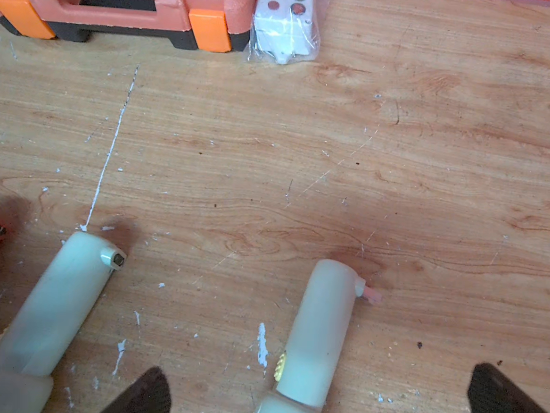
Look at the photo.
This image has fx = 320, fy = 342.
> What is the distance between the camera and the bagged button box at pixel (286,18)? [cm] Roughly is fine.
It's about 32 cm away.
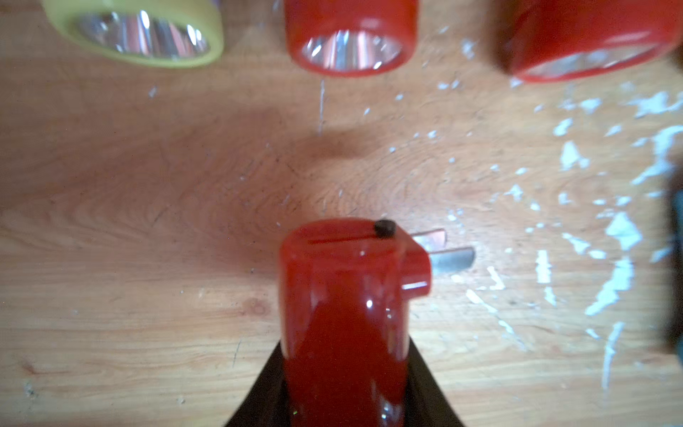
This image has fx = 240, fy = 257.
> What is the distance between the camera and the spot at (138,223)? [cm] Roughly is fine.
It's about 12 cm away.
